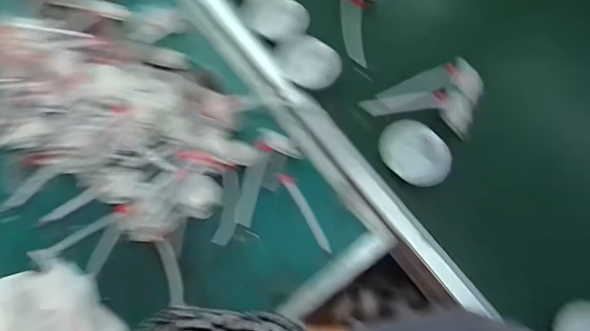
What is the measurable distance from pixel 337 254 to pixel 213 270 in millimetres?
153

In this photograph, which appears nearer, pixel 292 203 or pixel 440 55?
pixel 292 203

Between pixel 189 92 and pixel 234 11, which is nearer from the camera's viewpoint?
pixel 189 92

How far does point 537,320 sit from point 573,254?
0.422 feet

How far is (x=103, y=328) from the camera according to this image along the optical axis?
1.675 feet

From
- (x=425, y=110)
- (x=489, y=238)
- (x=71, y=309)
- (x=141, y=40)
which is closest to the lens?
(x=71, y=309)

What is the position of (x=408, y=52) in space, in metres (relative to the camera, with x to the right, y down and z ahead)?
(0.184, -0.184, 0.684)

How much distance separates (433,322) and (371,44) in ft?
1.69

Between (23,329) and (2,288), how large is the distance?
6.6cm

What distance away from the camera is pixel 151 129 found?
0.56 metres

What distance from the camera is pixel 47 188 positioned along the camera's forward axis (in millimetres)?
570

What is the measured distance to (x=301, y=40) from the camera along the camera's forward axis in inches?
24.02

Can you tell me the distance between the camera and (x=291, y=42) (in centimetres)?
61.2

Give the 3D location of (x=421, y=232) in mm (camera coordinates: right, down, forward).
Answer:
(155, 82, 525)

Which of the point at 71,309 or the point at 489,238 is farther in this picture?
the point at 489,238

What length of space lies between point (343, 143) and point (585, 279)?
1.189 ft

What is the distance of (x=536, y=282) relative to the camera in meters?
0.63

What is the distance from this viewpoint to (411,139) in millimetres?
561

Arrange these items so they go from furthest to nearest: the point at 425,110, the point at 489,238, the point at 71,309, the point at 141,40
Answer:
1. the point at 489,238
2. the point at 141,40
3. the point at 425,110
4. the point at 71,309

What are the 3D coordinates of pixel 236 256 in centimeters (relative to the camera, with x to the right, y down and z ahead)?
(-7.1, 11.1, 54.1)

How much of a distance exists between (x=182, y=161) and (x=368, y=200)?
0.24m

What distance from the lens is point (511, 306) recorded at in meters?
0.66

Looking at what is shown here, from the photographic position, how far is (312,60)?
0.60m
